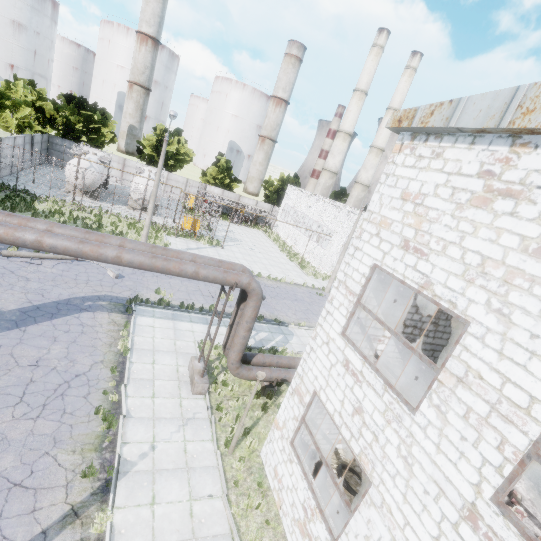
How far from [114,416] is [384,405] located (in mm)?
8293

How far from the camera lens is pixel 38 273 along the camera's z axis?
17.4 m

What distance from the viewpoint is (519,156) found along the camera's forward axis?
17.5 feet

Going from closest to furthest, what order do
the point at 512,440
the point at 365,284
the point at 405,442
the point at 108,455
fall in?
1. the point at 512,440
2. the point at 405,442
3. the point at 365,284
4. the point at 108,455

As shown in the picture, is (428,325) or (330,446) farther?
(330,446)

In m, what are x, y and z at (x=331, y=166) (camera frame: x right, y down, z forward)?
(10.07, -17.02, 53.29)

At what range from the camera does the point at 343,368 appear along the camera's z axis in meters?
8.12

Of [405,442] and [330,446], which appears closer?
[405,442]

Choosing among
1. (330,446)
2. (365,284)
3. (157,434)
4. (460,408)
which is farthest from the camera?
(330,446)

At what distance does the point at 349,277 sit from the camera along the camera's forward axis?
28.4 feet

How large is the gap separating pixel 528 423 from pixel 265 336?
609 inches

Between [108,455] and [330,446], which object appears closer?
[108,455]

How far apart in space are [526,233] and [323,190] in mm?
51191

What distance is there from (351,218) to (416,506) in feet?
107

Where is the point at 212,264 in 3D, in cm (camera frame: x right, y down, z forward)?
(-217, -20, 1203)

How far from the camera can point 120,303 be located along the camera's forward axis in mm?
17285

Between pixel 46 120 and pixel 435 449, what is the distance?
5232cm

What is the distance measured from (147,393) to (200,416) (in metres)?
2.20

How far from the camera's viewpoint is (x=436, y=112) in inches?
266

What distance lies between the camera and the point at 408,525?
5.65 m

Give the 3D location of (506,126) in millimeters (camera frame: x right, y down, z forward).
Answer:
(3894, -2363, 5327)

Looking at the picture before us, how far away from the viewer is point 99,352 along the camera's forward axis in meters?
13.2

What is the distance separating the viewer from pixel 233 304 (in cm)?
2196
